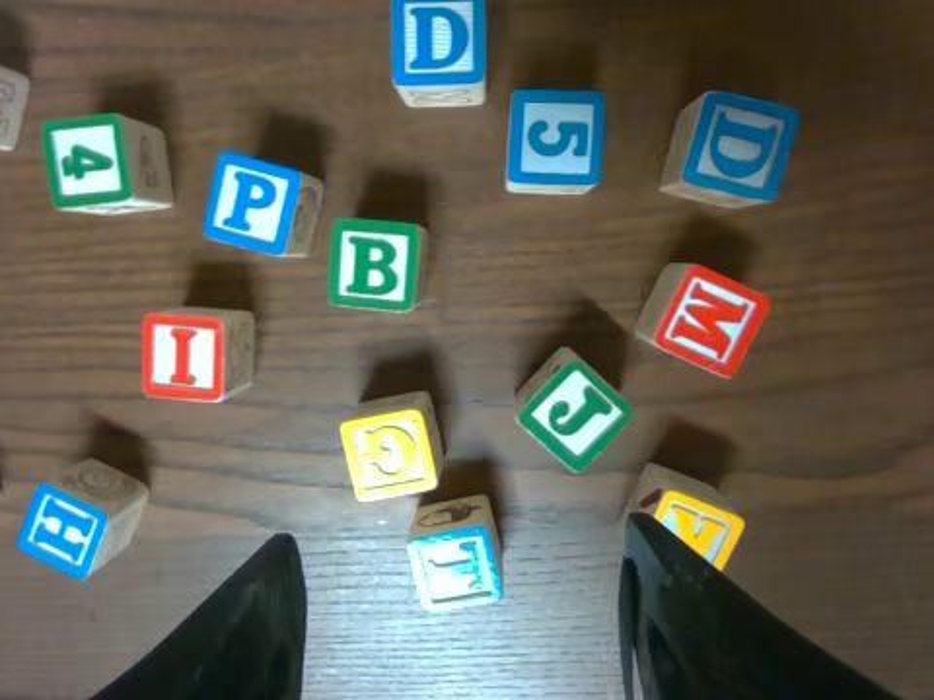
What's the left-right, up-down, front-back correction to get the jaws on the green-edged cube at (107, 164)? No need to be exact.
=> 12 centimetres to the left, 4 centimetres up, 15 centimetres forward
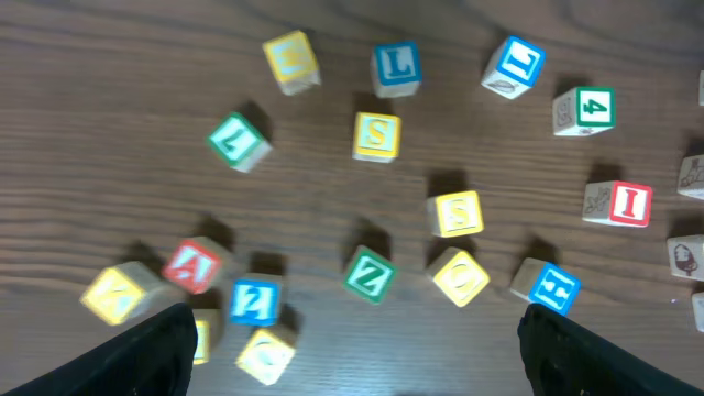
What's the left-right, up-down, front-back correction to get the jaws on the yellow-faced cube at (377, 127)? No need to be exact.
=> 2 centimetres to the right, 1 centimetre up, 18 centimetres forward
